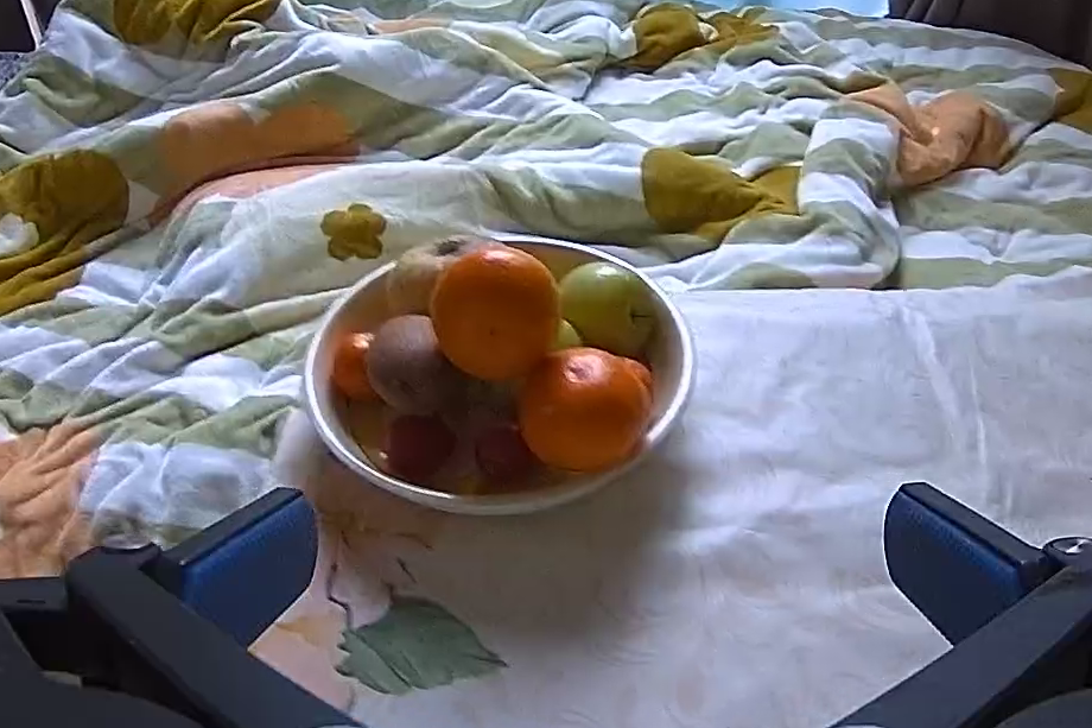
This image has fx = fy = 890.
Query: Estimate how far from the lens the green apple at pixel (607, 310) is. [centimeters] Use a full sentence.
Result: The distance from the camera to the green apple at pixel (607, 310) is 44.4 centimeters.
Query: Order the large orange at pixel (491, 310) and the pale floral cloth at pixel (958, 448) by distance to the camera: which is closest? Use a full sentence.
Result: Looking at the large orange at pixel (491, 310) and the pale floral cloth at pixel (958, 448), what sits nearer the lens is the large orange.
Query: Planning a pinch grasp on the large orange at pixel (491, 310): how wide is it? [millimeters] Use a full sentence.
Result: In reality, the large orange at pixel (491, 310) is 56 millimeters wide.
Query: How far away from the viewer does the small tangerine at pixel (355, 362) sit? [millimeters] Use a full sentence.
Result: Looking through the camera, the small tangerine at pixel (355, 362) is about 428 millimeters away.
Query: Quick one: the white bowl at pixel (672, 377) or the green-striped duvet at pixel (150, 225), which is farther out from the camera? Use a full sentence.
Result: Of the pair the green-striped duvet at pixel (150, 225) and the white bowl at pixel (672, 377), the one farther out is the green-striped duvet.
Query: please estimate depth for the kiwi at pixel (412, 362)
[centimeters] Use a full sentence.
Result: Looking through the camera, the kiwi at pixel (412, 362) is about 38.5 centimeters away.
